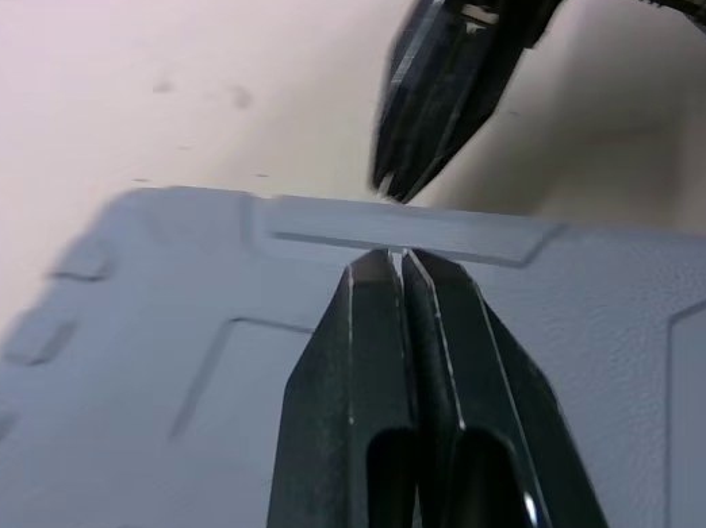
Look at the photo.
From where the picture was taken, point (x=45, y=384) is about 5 inches away.
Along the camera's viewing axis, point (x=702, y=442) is 3 inches out.
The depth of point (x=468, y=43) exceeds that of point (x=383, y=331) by 3 inches.
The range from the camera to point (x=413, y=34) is 6 inches.
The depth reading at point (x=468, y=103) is 6 inches.
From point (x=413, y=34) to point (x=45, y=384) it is 5 inches.
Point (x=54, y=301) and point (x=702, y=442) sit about 6 inches from each other.
